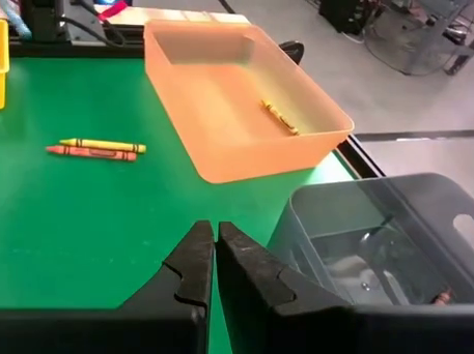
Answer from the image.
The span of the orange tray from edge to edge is 0.28 metres.
